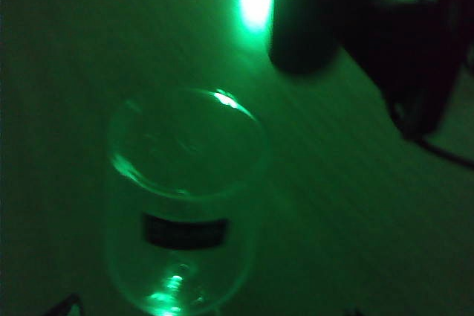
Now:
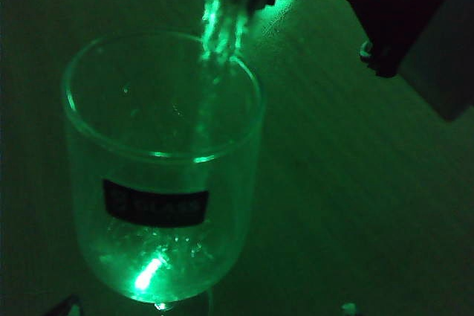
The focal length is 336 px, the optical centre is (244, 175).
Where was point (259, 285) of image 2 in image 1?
[264, 305]
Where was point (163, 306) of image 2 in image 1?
out of view
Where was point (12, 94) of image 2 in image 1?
[27, 128]
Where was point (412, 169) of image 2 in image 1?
[405, 191]
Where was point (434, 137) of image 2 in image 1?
[424, 159]
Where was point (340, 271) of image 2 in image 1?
[340, 289]
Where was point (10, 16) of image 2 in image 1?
[24, 55]
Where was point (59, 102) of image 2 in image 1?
[72, 135]
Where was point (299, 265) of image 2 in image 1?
[301, 285]
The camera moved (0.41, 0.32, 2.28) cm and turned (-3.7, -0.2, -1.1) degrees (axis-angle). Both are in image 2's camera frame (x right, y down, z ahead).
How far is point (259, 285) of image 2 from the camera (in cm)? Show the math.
In image 1: (264, 305)
Lens distortion: small
Corrected for the turn = (264, 305) rotated by (3.7, 0.2, 1.1) degrees = (262, 281)
Disparity in y = 281 − 285 = -4 px, too small to triangulate
Estimated depth ≈ 29.5 cm
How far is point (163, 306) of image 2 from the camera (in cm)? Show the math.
In image 1: out of view, so can't triangulate
Estimated depth ≈ 27.2 cm
